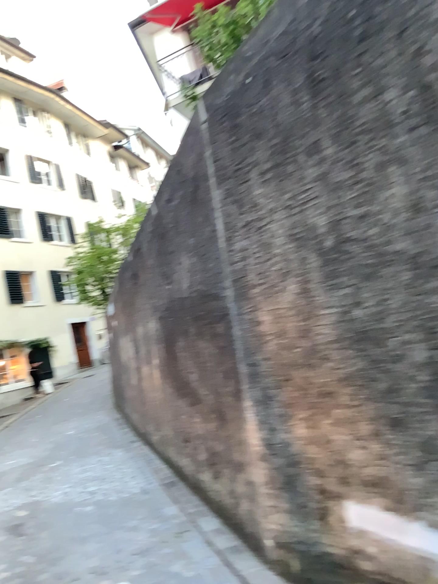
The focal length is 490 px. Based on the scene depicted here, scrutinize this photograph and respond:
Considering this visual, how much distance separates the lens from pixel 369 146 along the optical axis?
1891 mm

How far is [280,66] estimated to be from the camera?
7.70ft

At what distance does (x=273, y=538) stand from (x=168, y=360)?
7.24 feet

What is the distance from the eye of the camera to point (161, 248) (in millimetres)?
4477

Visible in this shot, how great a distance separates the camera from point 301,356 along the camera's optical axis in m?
2.32

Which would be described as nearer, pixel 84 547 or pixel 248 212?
pixel 248 212

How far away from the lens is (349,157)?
1.99m

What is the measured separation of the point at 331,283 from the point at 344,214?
302 mm

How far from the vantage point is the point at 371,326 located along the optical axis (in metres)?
1.93

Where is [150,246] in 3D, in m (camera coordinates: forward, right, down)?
(4.99, -0.69, -0.40)

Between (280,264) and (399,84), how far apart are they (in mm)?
979

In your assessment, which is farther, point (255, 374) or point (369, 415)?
point (255, 374)

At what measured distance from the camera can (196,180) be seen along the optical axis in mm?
3287

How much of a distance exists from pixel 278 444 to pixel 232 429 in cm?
61

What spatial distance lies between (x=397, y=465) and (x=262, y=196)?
1411 mm

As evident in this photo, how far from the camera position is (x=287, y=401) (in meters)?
2.43

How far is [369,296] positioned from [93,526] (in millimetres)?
3225

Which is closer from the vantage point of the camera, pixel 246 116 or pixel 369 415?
pixel 369 415

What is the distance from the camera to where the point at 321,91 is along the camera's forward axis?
2.11 m

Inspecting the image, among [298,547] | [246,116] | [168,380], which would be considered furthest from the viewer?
[168,380]

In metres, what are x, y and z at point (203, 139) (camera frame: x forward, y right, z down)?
(3.10, -0.09, -0.94)

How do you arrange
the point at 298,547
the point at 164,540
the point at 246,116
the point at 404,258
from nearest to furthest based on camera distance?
the point at 404,258, the point at 298,547, the point at 246,116, the point at 164,540

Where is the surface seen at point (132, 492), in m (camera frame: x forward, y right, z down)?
(4.62, -0.81, 1.97)
